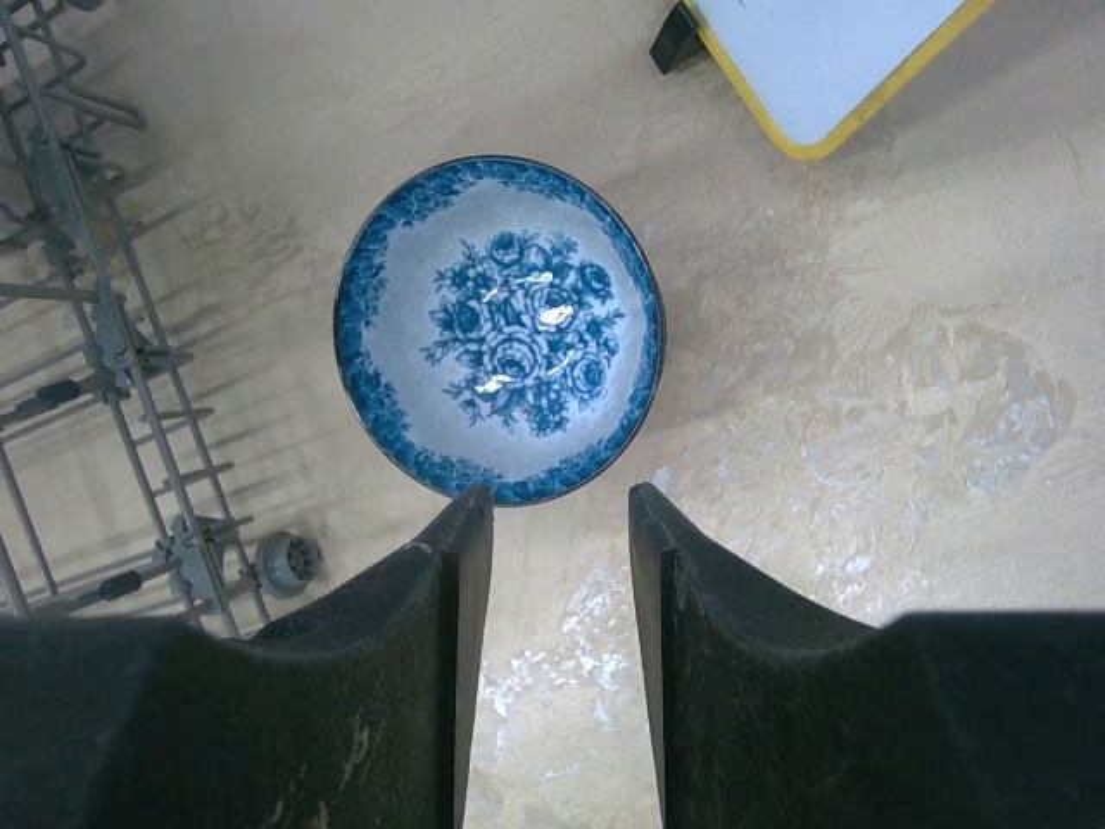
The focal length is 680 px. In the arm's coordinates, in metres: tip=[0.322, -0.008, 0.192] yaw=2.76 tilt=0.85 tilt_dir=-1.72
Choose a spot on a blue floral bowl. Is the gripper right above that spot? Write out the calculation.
Blue floral bowl: at (501, 310)
Going straight down, the gripper lands at: (623, 452)
Error right in the picture ~ -0.056 m
Error up in the picture ~ 0.053 m
Picture right, in the arm's axes = (cos(yaw), sin(yaw)) = (cos(2.76), sin(2.76)) = (-0.928, 0.372)
Picture up, in the arm's axes = (-sin(yaw), cos(yaw)) = (-0.372, -0.928)
Move = error right * picture right + error up * picture up = -0.056 * (-0.928, 0.372) + 0.053 * (-0.372, -0.928) = (0.032, -0.070) m
Target = tip + move = (0.322, -0.008) + (0.032, -0.070) = (0.354, -0.078) m
Length of the move = sqrt(0.032**2 + (-0.070)**2) = 0.077 m
Lined up (within 0.02 m)? 0.077 >= 0.02, so no
